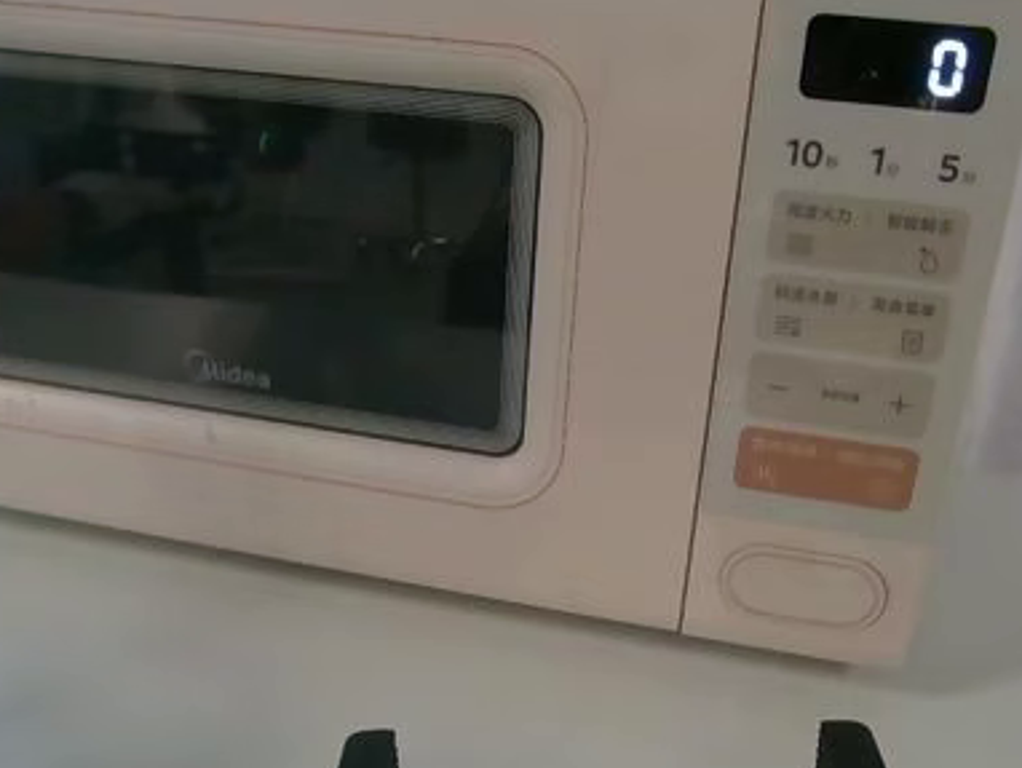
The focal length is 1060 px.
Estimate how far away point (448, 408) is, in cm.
38.0
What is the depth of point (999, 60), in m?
0.296
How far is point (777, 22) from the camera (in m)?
0.304
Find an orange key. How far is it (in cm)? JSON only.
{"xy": [830, 474], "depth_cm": 35.1}
